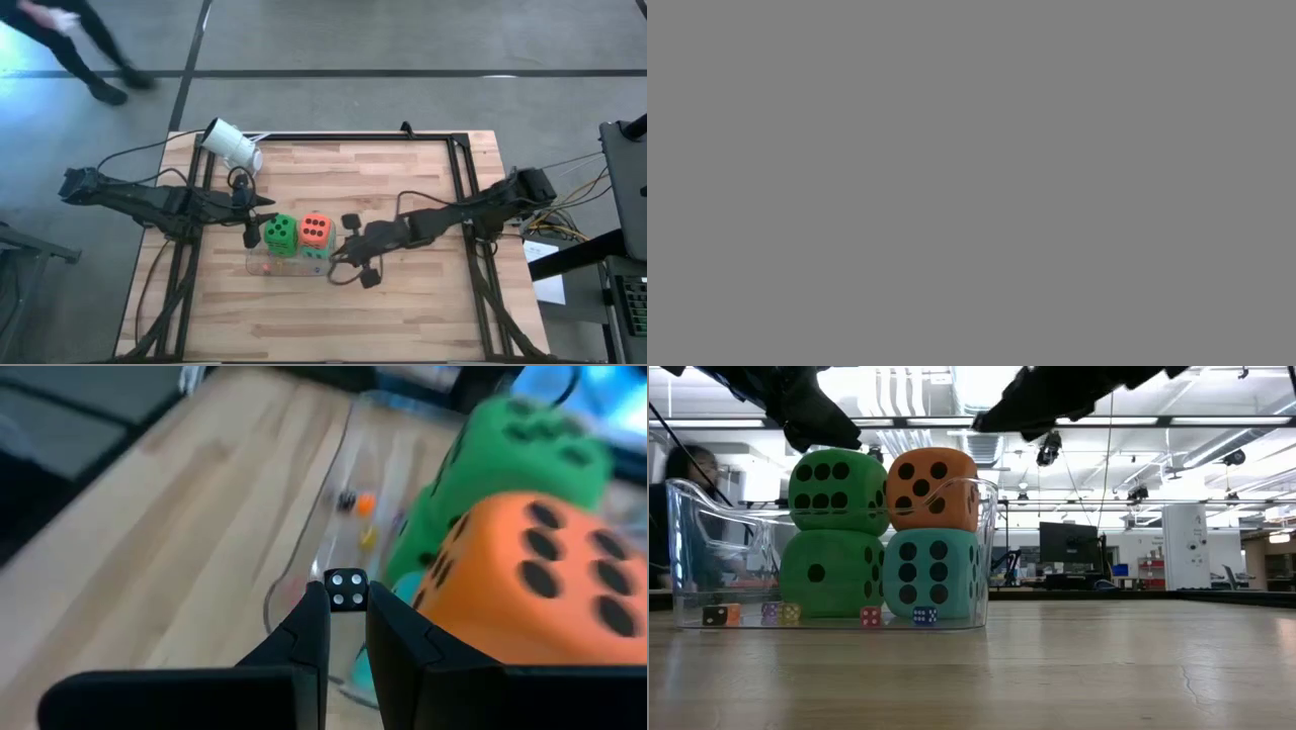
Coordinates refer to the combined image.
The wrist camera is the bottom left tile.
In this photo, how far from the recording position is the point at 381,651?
82 millimetres

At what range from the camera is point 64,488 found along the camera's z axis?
0.31 metres

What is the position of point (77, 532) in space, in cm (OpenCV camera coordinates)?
(-21.3, -1.4, 28.6)

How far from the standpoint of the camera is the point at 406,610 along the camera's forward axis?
84mm

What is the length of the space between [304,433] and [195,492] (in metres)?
0.17

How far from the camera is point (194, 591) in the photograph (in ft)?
0.89

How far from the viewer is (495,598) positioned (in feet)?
0.40

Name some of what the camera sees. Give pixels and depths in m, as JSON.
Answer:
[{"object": "orange die", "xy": [546, 594], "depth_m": 0.118}]

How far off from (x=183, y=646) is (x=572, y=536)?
248 mm

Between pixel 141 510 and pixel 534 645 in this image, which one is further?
pixel 141 510

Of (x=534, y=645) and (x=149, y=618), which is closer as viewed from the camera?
(x=534, y=645)

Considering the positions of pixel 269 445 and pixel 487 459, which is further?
pixel 269 445

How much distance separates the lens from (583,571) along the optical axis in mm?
128

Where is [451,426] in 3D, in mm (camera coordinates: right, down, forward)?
(194, -179, 486)

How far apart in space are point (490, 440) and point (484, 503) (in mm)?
54

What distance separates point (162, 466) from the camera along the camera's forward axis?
347 mm

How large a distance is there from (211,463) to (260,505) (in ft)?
0.27

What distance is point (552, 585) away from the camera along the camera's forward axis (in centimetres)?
12.1
